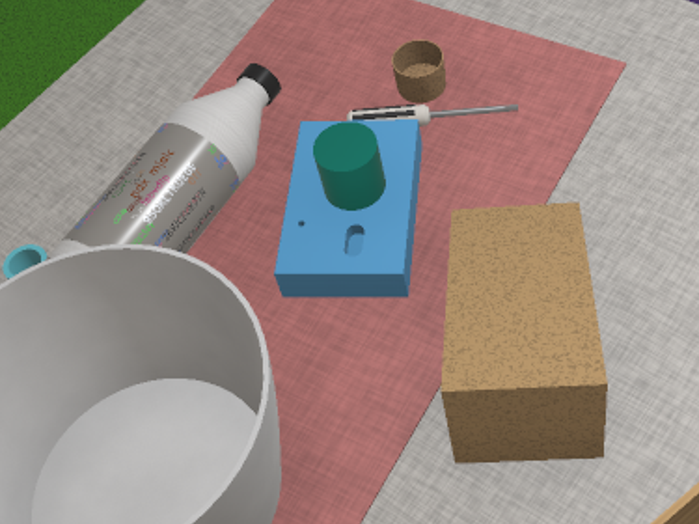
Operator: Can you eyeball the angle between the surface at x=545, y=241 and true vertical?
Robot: 64°
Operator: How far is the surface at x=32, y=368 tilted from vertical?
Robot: 10°
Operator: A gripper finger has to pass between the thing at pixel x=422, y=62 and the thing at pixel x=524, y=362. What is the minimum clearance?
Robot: 10 cm
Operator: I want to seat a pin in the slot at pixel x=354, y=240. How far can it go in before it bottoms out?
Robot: 1 cm
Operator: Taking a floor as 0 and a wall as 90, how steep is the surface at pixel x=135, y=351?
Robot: 79°
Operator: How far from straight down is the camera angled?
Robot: 36°
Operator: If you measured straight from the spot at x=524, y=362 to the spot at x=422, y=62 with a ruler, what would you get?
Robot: 32 cm
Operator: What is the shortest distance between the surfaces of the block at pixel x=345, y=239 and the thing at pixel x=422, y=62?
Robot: 4 cm
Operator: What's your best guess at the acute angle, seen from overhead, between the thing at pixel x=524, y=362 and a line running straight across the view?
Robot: 88°
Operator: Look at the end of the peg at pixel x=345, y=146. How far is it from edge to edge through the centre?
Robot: 4 cm
